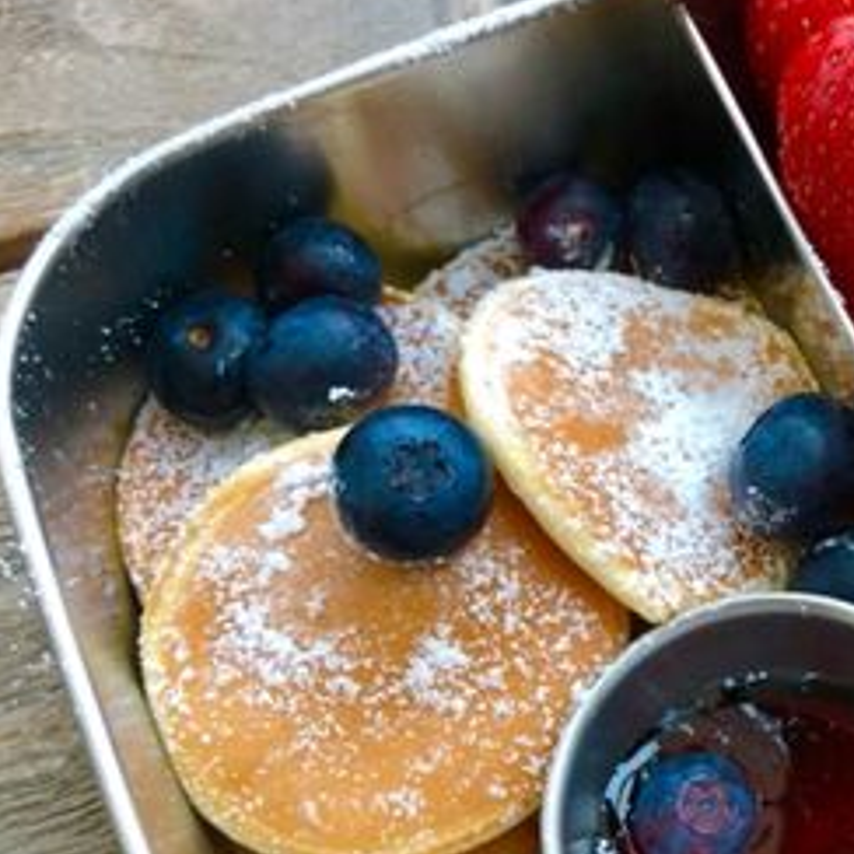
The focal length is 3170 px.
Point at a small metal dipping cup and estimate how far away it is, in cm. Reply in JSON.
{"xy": [778, 659], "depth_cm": 34.3}
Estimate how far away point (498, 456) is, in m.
0.342
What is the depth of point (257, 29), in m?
0.379
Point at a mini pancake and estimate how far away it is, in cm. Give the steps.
Location: (362, 673)
Edges: (141, 638), (568, 705)
Size in the image = √((568 − 141)² + (705 − 638)²) = 432 px
Physical size ≈ 4.6 cm
Distance = focal length × physical size / size in the image = 3170 × 4.6 / 432 = 33.8 cm
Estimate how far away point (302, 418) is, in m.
0.349
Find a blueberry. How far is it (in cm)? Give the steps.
Location: (411, 481)
Edges: (337, 446), (484, 519)
Size in the image = √((484 − 337)² + (519 − 446)²) = 164 px
Physical size ≈ 1.7 cm
Distance = focal length × physical size / size in the image = 3170 × 1.7 / 164 = 32.9 cm
